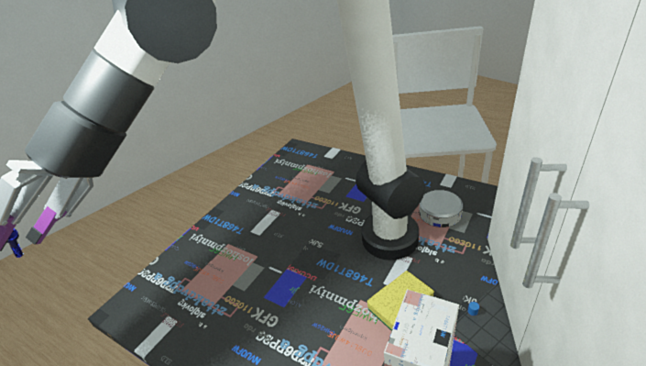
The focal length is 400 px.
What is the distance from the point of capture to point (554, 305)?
0.457 meters

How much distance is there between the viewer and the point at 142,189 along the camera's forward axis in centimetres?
259.6

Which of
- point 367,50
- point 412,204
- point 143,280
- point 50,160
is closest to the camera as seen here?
point 50,160

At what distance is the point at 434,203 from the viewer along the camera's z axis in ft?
2.695

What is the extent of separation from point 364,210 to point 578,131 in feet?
1.709

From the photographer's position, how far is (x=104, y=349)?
168.7 cm

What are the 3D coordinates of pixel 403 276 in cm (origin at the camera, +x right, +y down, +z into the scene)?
(14.0, 16.2, 69.7)

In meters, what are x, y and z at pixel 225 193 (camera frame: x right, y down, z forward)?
(-0.598, 0.062, 2.467)

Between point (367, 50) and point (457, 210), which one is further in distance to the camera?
point (457, 210)

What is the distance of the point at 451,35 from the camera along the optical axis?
1857 millimetres

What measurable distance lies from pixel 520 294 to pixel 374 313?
0.223 metres

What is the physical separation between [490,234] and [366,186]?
0.835 feet

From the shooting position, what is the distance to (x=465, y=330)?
24.82 inches

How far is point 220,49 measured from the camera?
102.67 inches

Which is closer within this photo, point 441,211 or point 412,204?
point 412,204

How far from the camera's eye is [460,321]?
0.644 metres

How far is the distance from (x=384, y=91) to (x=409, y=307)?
29.0 cm
